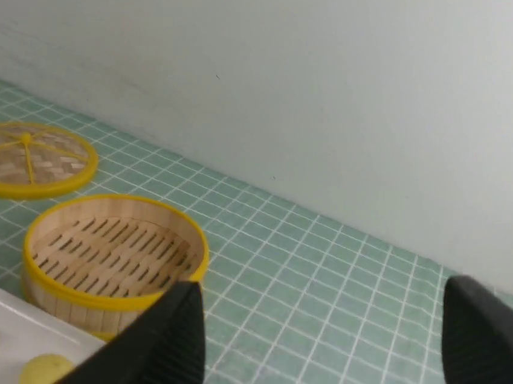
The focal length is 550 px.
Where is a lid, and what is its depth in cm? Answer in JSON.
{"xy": [21, 161], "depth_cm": 86.7}
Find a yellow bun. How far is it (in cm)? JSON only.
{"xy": [56, 364], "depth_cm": 54.5}
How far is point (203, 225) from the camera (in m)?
0.899
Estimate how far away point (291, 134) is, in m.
0.985
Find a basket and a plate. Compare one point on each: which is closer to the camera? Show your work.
Basket: pixel (112, 246), depth ≈ 75.5 cm
Plate: pixel (32, 333), depth ≈ 61.3 cm
Compare the depths: 61.3 < 75.5
Closer: plate
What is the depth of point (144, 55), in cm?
101.9
